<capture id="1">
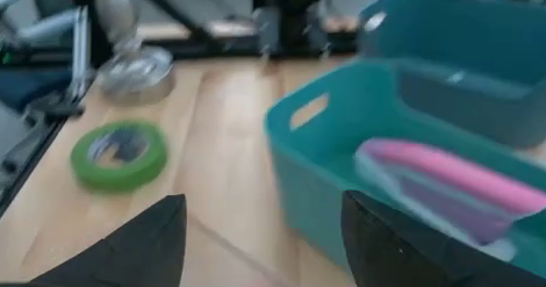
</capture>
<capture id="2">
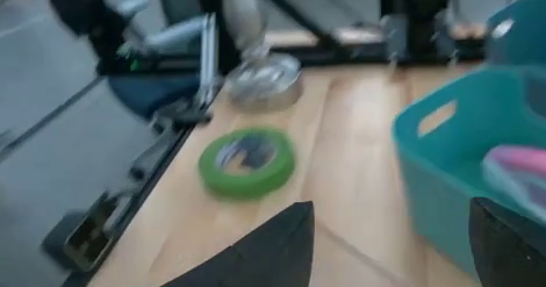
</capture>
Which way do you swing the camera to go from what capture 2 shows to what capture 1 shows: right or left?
Right.
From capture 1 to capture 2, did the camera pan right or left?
Left.
